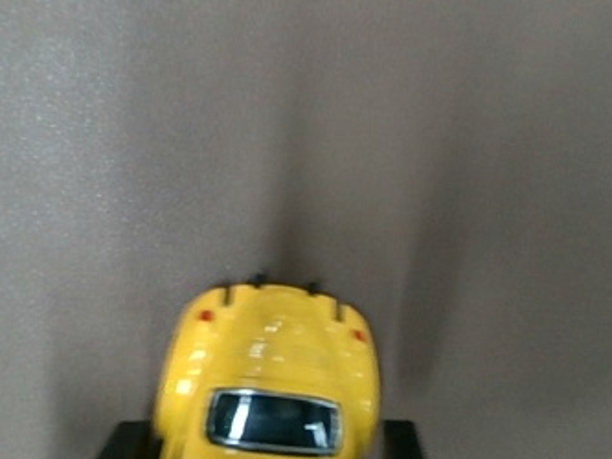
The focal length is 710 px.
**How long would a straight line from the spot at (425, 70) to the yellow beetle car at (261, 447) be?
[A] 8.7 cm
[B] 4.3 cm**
A

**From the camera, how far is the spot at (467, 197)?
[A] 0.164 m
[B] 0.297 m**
A

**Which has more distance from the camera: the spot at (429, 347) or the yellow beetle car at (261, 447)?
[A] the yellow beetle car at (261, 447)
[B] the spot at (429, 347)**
B

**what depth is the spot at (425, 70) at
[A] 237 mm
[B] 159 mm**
B

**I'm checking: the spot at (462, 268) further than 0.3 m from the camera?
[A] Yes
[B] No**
B

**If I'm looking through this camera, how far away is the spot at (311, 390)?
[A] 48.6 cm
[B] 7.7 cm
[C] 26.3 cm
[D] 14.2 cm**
D

